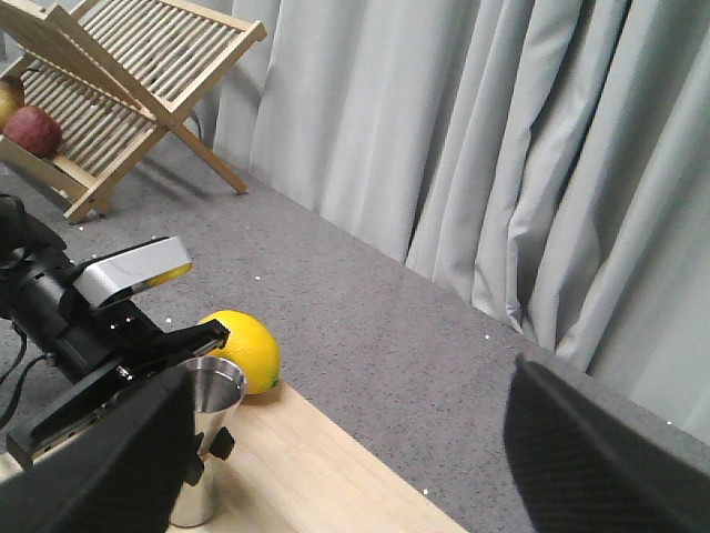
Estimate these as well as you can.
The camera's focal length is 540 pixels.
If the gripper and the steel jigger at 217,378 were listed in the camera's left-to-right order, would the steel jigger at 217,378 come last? No.
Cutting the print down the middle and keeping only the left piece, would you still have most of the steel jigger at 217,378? Yes.
